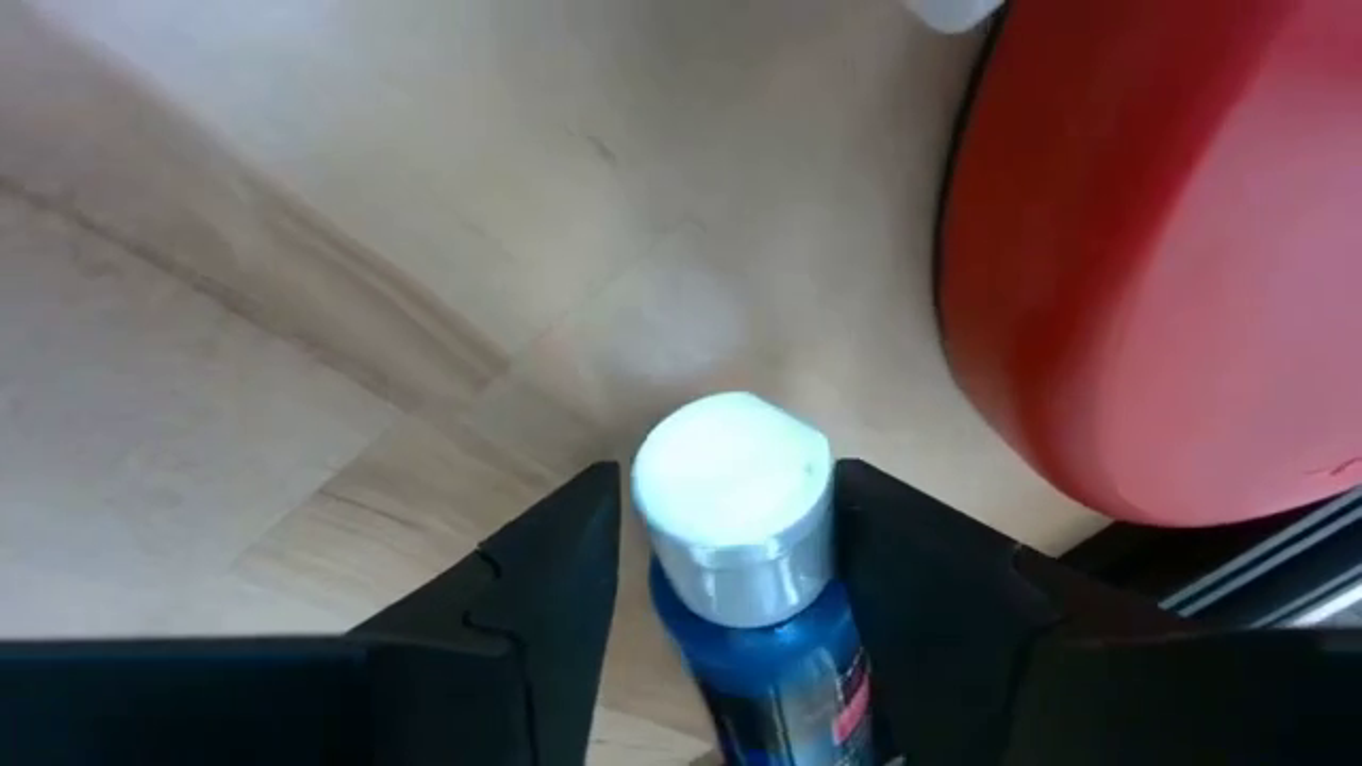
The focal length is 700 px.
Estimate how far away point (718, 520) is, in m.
0.090
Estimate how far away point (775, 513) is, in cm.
9.0
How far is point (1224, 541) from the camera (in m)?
0.159
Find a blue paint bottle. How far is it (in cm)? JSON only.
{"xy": [735, 460], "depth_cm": 9.6}
